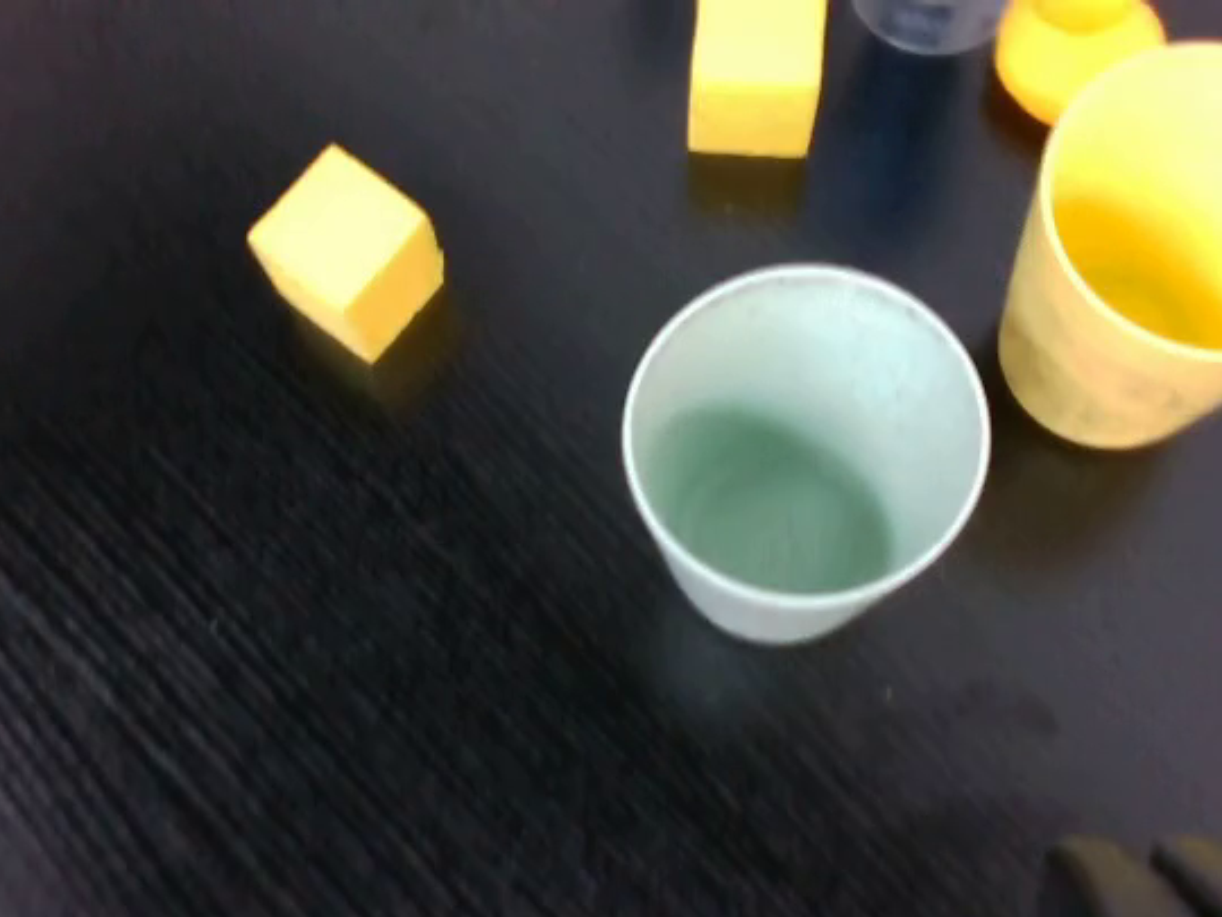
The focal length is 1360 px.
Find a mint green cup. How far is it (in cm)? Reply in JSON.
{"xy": [806, 451], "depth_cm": 40.2}
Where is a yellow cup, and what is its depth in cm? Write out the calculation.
Pixel: (1175, 236)
Endpoints: (1159, 48), (1159, 442)
Span in pixels = 442 - 48 = 394 px
Real span: about 10.9 cm
Depth = focal length * real span / span in pixels = 1360 * 10.9 / 394 = 37.6 cm
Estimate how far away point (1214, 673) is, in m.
0.40
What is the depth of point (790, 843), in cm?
37.9
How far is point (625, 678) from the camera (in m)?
0.39
